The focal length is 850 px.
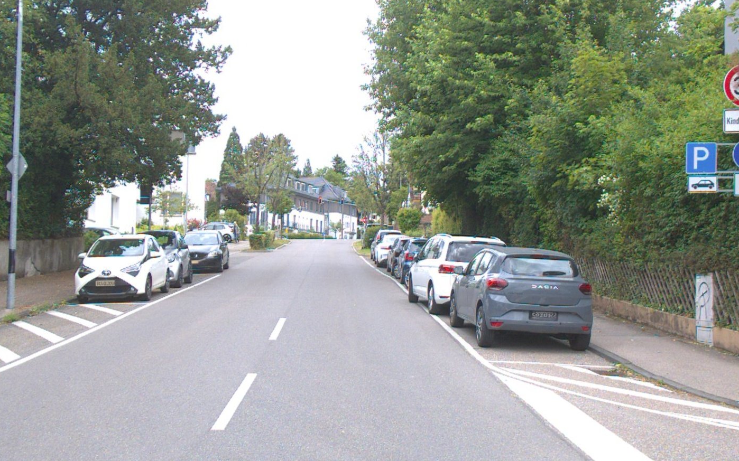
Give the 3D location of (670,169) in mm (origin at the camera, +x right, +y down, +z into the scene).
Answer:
(5150, -1001, 14722)

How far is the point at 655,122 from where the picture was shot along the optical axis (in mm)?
15030

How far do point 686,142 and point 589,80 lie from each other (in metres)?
7.60

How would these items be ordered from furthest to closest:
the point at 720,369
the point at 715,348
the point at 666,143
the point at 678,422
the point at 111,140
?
the point at 111,140 > the point at 666,143 > the point at 715,348 > the point at 720,369 > the point at 678,422

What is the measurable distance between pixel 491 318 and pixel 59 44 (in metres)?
16.9

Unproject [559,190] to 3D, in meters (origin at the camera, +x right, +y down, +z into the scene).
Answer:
(4.80, -0.95, 21.63)

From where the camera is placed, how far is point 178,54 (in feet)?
91.8

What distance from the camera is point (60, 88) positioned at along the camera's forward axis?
22293mm

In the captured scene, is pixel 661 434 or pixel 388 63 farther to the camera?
pixel 388 63

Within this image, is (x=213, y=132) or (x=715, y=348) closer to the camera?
(x=715, y=348)

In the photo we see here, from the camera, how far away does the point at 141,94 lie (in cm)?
2315

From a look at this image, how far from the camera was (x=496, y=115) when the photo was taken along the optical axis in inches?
1117

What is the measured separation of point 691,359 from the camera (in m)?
11.8

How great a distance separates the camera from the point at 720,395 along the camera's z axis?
31.8ft

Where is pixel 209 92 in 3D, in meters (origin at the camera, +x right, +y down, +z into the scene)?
(-5.47, -4.48, 29.11)

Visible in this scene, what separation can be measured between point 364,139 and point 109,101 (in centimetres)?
3467

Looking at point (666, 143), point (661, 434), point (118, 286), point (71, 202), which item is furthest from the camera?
point (71, 202)

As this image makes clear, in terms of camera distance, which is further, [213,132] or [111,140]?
[213,132]

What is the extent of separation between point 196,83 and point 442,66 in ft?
27.9

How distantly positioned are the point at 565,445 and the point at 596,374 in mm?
4339

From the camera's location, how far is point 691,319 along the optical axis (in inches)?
569

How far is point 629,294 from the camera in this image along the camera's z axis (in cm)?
1767

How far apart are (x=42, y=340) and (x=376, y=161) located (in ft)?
141
